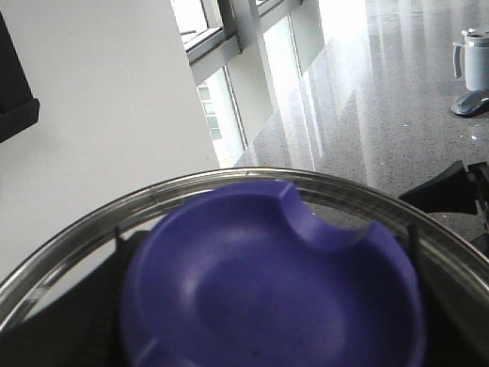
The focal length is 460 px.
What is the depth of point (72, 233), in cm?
18.1
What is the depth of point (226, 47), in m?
1.76
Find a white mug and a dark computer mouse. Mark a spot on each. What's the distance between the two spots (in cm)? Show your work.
White mug: pixel (484, 45), depth ≈ 97.8 cm
Dark computer mouse: pixel (476, 102), depth ≈ 96.1 cm
Difference across the image ≈ 12.2 cm
Depth difference = 97.8 - 96.1 = 1.7 cm
Total distance = sqrt(difference across the image^2 + depth difference^2) = sqrt(12.2^2 + 1.7^2) = 12.3 cm
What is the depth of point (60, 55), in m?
0.55
